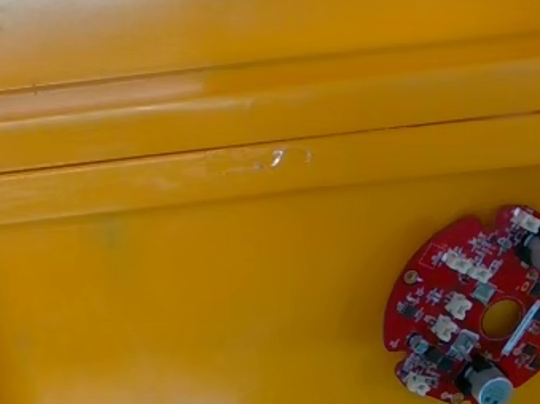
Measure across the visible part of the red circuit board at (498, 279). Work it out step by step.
Physical size ≈ 9.1 cm
Edge pixels: (431, 397), (537, 212)
Size in pixels = √((537 - 431)² + (397 - 212)²) = 213 px
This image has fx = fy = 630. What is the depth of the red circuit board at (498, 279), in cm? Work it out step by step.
Depth = focal length × physical size / size in pixels = 630 × 9.1 / 213 = 26.9 cm
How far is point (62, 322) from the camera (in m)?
0.268
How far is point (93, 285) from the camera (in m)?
0.262
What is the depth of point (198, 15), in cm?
22.8
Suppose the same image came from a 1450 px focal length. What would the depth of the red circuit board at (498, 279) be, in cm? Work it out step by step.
Depth = focal length × physical size / size in pixels = 1450 × 9.1 / 213 = 61.9 cm
